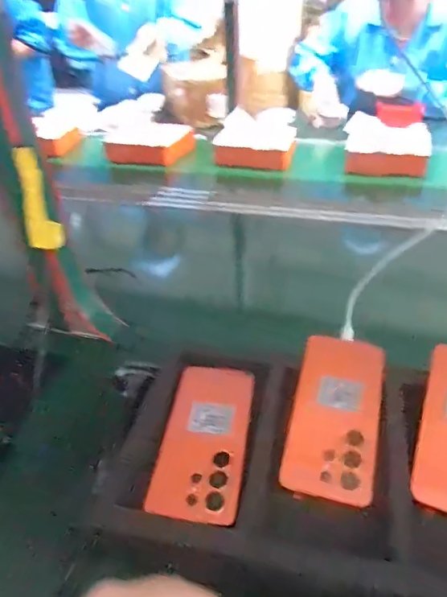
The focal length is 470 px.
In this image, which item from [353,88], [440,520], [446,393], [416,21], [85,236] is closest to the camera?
[440,520]

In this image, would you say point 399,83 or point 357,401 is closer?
point 357,401

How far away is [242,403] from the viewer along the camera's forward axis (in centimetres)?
47.7

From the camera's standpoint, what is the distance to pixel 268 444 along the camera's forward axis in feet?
1.424

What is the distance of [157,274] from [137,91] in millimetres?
891

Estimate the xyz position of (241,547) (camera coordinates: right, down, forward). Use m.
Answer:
(0.015, 0.205, 0.388)

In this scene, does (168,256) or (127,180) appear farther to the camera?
(168,256)

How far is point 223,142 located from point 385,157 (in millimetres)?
422

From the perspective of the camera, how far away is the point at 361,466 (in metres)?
0.411

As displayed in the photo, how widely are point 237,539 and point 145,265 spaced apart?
2056mm

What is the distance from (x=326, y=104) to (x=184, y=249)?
1.120 meters

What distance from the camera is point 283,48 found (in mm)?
2581

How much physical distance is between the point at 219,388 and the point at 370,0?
1498 millimetres

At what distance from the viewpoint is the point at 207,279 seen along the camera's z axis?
2516mm

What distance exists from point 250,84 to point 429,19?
580 millimetres

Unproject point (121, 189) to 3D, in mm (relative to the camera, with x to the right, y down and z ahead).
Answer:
(-326, -349, 1511)

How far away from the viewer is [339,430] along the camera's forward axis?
43.6cm

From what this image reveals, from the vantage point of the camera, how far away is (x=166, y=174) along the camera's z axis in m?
1.463

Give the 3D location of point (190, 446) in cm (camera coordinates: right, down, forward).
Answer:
(-3.0, 13.7, 43.9)

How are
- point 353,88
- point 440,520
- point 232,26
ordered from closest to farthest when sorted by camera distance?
point 440,520 → point 232,26 → point 353,88

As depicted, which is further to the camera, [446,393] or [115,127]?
[115,127]

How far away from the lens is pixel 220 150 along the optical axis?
4.206 ft

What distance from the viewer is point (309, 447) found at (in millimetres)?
427
